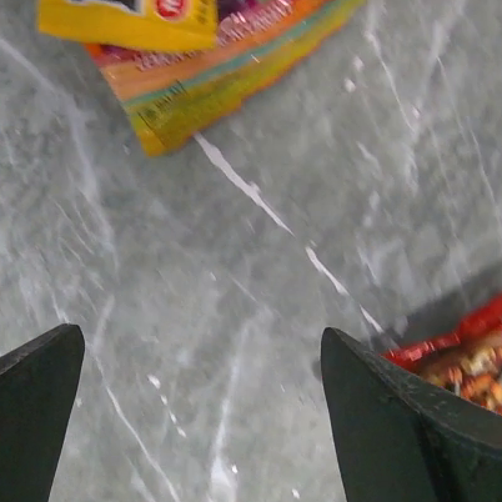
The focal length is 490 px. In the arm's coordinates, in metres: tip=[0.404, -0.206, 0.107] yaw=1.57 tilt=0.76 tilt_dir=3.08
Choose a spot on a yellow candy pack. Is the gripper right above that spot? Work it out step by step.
Yellow candy pack: at (127, 4)
Going straight down, the gripper lands at: (214, 295)
Error right in the image ≈ -0.033 m
Error up in the image ≈ 0.115 m
Image right, in the arm's axes = (cos(yaw), sin(yaw)) = (cos(1.57), sin(1.57)) = (0.001, 1.000)
Image up, in the arm's axes = (-sin(yaw), cos(yaw)) = (-1.000, 0.001)
Move = error right * image right + error up * image up = -0.033 * (0.001, 1.000) + 0.115 * (-1.000, 0.001) = (-0.115, -0.033) m
New position = tip + move = (0.404, -0.206) + (-0.115, -0.033) = (0.289, -0.239) m
Distance to move = sqrt((-0.115)^2 + (-0.033)^2) = 0.120 m
Lined up (within 0.02 m)? 0.120 >= 0.02, so no
